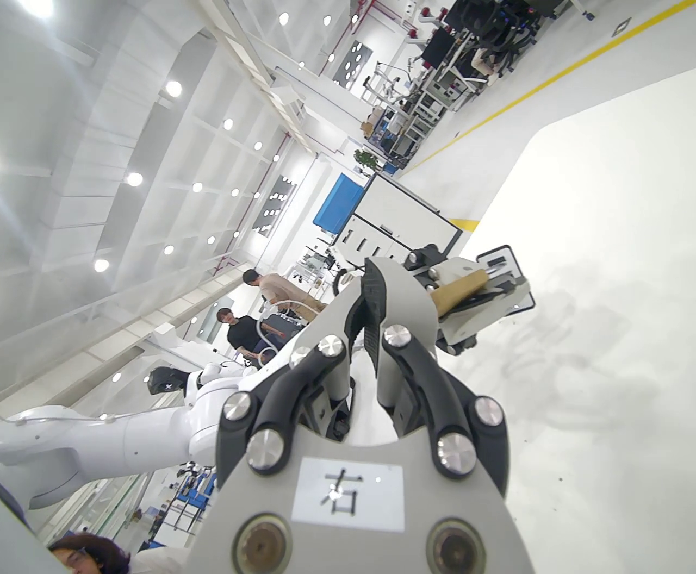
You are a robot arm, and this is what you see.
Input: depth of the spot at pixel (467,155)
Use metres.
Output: 3.1 metres
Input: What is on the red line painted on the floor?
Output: The floor line is yellow, not red.
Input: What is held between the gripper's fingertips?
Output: Nothing that can be seen
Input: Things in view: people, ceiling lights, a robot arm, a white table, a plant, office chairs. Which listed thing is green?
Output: Plant
